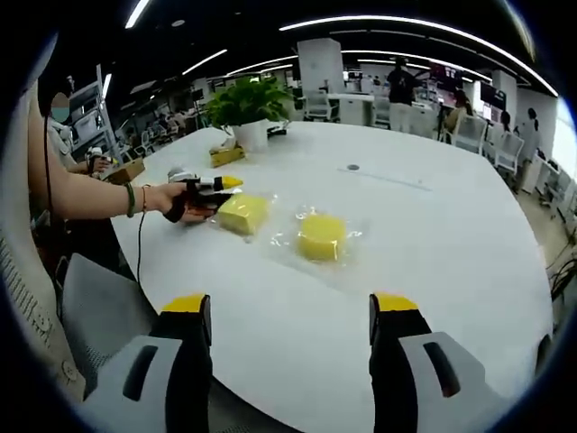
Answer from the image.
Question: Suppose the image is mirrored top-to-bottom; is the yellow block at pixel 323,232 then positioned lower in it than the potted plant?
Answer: no

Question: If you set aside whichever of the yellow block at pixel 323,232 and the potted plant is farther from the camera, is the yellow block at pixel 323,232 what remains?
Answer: yes

